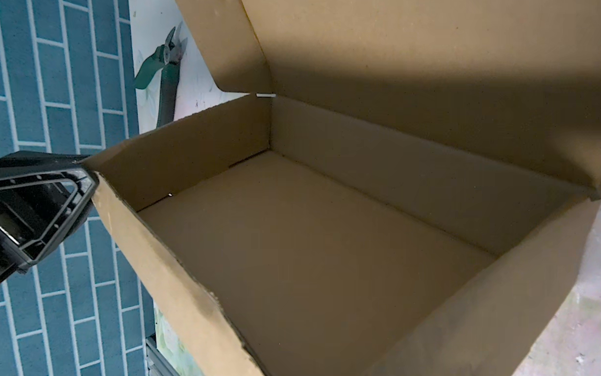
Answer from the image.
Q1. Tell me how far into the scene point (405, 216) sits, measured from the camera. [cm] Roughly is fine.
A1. 23

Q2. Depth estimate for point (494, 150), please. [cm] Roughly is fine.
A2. 18

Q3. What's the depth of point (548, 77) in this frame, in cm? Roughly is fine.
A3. 14

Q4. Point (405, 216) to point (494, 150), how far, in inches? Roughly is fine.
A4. 3

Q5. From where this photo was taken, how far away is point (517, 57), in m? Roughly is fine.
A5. 0.15

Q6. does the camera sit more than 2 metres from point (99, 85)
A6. No

